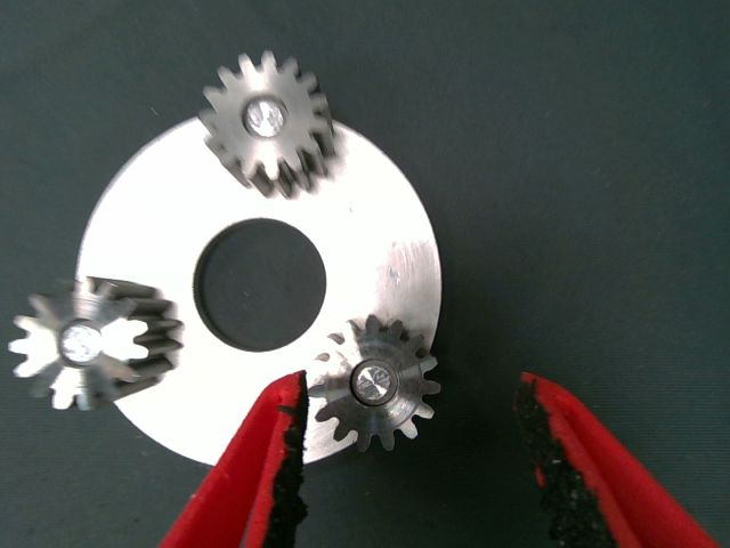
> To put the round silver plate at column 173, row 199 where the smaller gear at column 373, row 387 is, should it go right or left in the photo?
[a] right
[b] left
[a]
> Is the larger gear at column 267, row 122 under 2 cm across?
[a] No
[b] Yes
[a]
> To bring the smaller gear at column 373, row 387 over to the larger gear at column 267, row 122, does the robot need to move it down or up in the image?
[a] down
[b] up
[b]
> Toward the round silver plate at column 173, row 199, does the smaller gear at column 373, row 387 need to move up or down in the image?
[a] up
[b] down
[a]
